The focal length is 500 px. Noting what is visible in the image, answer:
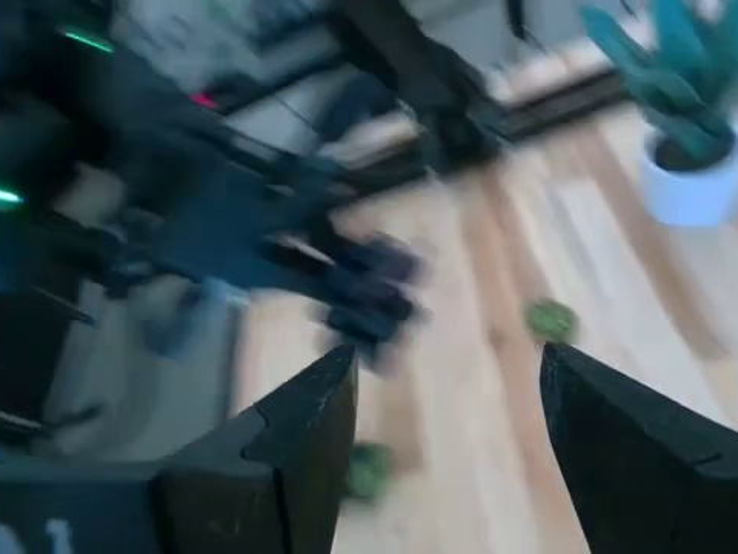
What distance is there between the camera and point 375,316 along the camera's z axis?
0.860 ft

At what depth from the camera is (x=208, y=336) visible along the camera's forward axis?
2.352ft

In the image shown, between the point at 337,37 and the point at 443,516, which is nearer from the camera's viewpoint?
the point at 443,516

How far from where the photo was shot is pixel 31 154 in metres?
0.206

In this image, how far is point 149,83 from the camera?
23.5cm

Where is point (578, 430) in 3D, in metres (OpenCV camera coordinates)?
(0.036, 0.027, 0.083)

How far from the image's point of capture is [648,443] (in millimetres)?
63

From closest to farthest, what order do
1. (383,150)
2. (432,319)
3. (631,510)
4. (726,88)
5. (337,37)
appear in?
(631,510) → (726,88) → (432,319) → (383,150) → (337,37)

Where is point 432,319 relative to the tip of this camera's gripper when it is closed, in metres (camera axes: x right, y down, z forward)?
(0.057, 0.030, 0.466)

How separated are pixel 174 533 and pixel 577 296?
52.9cm

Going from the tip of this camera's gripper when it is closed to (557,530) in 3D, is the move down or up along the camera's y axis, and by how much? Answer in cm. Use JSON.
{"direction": "down", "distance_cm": 18.9}

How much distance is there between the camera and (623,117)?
63.1cm

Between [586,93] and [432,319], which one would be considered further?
[586,93]

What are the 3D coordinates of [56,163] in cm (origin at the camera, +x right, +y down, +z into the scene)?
(-13.0, -4.7, 21.6)

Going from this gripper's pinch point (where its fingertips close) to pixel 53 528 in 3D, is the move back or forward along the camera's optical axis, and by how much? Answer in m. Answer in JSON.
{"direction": "back", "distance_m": 0.070}

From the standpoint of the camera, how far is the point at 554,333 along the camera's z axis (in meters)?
0.487

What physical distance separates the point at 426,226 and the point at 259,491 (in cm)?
62.6

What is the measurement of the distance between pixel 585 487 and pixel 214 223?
0.624 feet

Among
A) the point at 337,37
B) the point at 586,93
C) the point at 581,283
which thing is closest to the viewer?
the point at 581,283

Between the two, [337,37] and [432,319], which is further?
[337,37]

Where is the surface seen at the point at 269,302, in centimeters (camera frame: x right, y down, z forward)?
(-13.7, 3.6, 70.5)

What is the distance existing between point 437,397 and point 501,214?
253 millimetres

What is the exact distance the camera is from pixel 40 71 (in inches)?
8.41

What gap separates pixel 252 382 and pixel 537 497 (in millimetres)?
364

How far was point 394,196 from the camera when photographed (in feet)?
2.393

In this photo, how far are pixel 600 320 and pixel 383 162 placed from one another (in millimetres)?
412

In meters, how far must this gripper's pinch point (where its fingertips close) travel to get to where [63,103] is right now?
0.210
